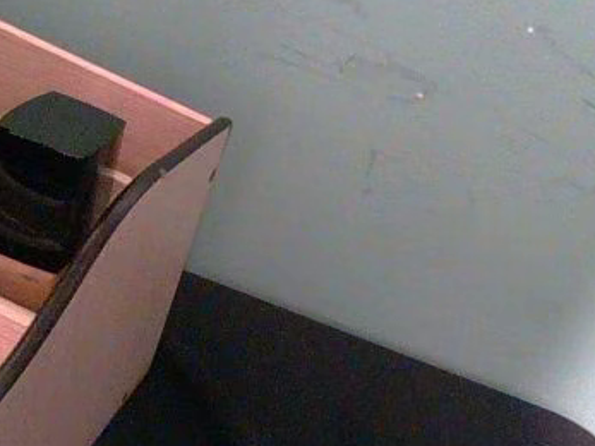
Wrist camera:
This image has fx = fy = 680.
How far does the point at (153, 206) lie from the point of view of this shot? No need to be exact. Say it as you would aloud.
Twenty-two centimetres.

Can you measure the point at (218, 373) to the point at (357, 235)? No need to be exact. Say it as you would aloud.
Twelve centimetres.

What depth would a depth sensor at the camera report for the point at (285, 127)? No need to be exact. Say it as you would aloud.
Thirty-eight centimetres.

What's the depth of the point at (590, 120) in this frame? No need to be exact. Say it as you would aloud.
Thirty-six centimetres.

Would you say the point at (218, 373) sits under 15 centimetres away from the camera? (Y/N)
N.

Where along the depth axis is the point at (357, 235), counting from the camera? No need to be exact. Say it as you would aloud.
Forty-one centimetres.

